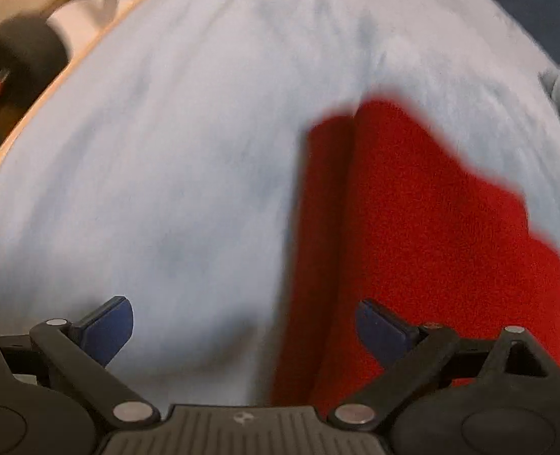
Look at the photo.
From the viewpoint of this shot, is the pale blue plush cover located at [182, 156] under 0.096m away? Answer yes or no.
no
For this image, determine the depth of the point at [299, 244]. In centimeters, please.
23.8
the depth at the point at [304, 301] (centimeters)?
21.9
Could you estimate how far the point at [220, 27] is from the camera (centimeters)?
29.7
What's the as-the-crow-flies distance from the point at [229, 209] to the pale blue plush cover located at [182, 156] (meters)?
0.046
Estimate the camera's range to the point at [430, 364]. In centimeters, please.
8.0
